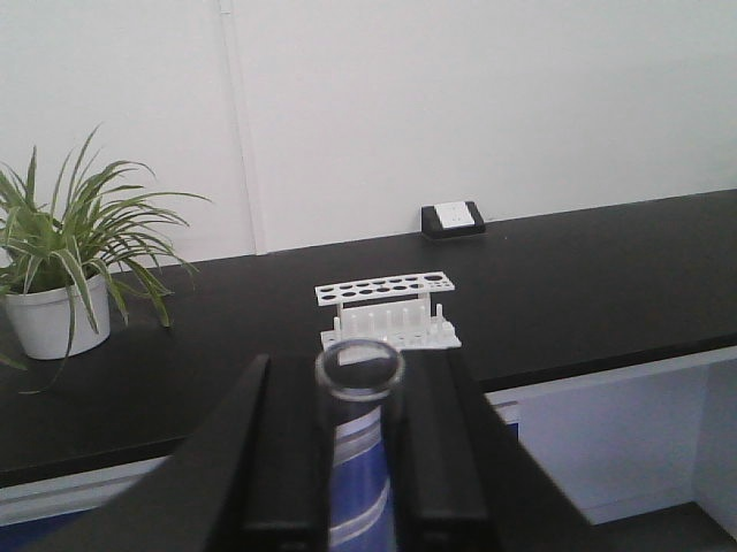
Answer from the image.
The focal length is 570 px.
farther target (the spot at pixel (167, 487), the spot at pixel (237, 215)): the spot at pixel (237, 215)
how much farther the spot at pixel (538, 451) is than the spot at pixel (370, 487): 1.28m
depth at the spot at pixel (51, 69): 1.23m
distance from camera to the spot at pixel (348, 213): 1.47m
